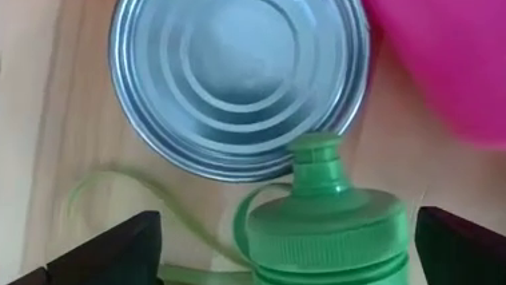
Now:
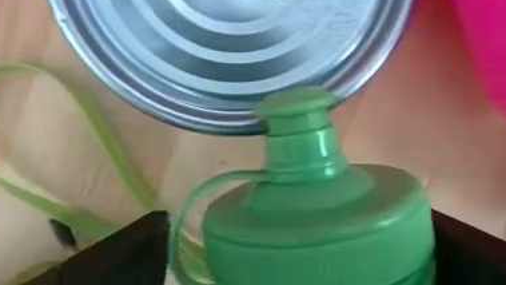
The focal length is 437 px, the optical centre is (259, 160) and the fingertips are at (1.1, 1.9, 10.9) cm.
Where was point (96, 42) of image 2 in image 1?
[159, 134]
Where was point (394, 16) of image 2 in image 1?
[358, 80]
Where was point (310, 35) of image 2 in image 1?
[302, 102]
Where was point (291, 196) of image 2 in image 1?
[311, 203]
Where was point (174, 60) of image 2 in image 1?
[214, 137]
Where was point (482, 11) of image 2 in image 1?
[424, 71]
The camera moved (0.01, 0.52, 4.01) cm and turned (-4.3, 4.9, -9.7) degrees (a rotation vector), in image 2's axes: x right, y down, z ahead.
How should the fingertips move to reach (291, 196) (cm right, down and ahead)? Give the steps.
Same point in image 1: (311, 203)
Lens distortion: too large to triangulate
Depth ~ 9.2 cm
Right of the camera = (x - centre x) * depth / focal length = (291 - 259) * 9.2 / 437 = 0.7 cm
Down from the camera = (y - centre y) * depth / focal length = (196 - 160) * 9.2 / 437 = 0.8 cm
Offset = (right, down, depth) - fingertips = (0.7, 0.8, 9.2) - (1.1, 1.9, 10.9) = (-0.4, -1.1, -1.7) cm
Between the fingers? maybe
